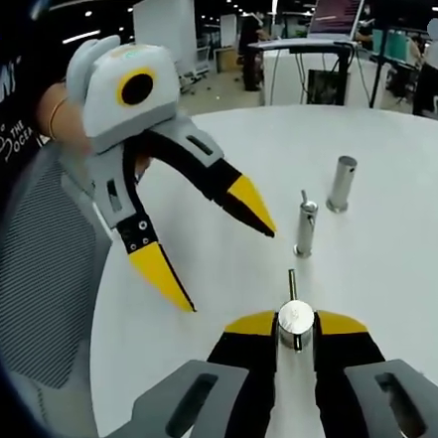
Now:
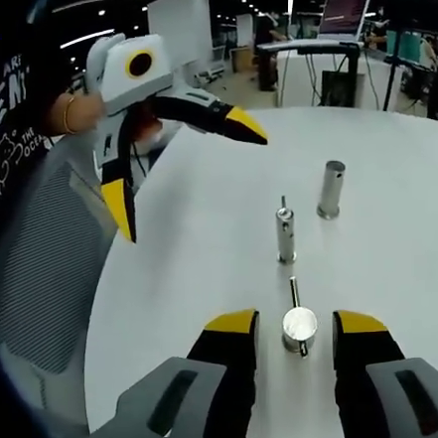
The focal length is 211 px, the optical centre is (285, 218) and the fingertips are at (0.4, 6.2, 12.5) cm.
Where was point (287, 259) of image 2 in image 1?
[304, 252]
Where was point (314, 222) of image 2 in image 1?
[325, 216]
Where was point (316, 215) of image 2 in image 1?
[326, 208]
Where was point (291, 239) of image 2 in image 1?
[312, 232]
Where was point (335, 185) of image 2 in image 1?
[346, 180]
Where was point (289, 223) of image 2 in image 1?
[313, 216]
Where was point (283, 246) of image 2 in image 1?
[302, 239]
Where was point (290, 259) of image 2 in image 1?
[307, 252]
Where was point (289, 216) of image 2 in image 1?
[315, 209]
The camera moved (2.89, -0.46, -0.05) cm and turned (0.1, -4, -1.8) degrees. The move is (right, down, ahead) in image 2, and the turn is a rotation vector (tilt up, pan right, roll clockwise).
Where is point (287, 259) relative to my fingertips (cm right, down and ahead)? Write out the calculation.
Same point in image 1: (304, 252)
Lens distortion: small
Without the rotation = (304, 252) rotated by (-0.1, 4, 1.8) degrees = (318, 253)
Parallax in x = 318 - 287 = 31 px
Pixels from centre = 318 - 285 = 33 px
Depth = (focal length * move right - pixels from centre * move ahead) / parallax = (211 * 2.89 - 33 * (-0.05)) / 31 = (609.79 - (-1.65)) / 31 = 611.44 / 31 = 19.7 cm
Right of the camera = (x - centre x) * depth / focal length = (287 - 285) * 19.7 / 211 = 0.2 cm
Down from the camera = (y - centre y) * depth / focal length = (259 - 218) * 19.7 / 211 = 3.8 cm
Offset = (right, down, depth) - fingertips = (0.2, 3.8, 19.7) - (0.4, 6.2, 12.5) = (-0.2, -2.4, 7.2) cm
Between the fingers? no
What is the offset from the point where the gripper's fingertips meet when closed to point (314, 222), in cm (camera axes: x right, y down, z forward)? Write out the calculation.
Same point in image 1: (325, 216)
Lens distortion: small
Without the rotation = (325, 216) rotated by (-0.1, 4, 1.8) degrees = (341, 218)
Parallax in x = 341 - 314 = 27 px
Pixels from centre = 341 - 285 = 56 px
Depth = (focal length * move right - pixels from centre * move ahead) / parallax = (211 * 2.89 - 56 * (-0.05)) / 27 = (609.79 - (-2.8)) / 27 = 612.59 / 27 = 22.7 cm
Right of the camera = (x - centre x) * depth / focal length = (314 - 285) * 22.7 / 211 = 3.1 cm
Down from the camera = (y - centre y) * depth / focal length = (222 - 218) * 22.7 / 211 = 0.4 cm
Offset = (right, down, depth) - fingertips = (3.1, 0.4, 22.7) - (0.4, 6.2, 12.5) = (2.7, -5.8, 10.2) cm
Between the fingers? no
